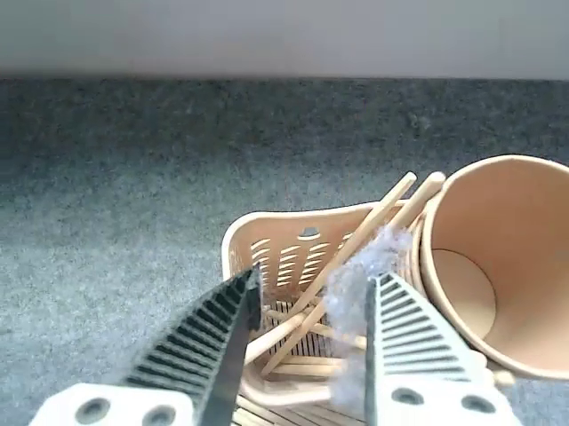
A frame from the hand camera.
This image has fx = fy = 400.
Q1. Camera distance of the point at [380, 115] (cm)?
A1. 37.1

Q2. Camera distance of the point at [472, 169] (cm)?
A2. 13.6

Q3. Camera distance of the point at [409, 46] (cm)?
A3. 37.0

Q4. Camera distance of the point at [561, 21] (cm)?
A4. 34.1

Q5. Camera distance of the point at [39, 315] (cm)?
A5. 30.3

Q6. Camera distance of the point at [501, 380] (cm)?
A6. 11.7

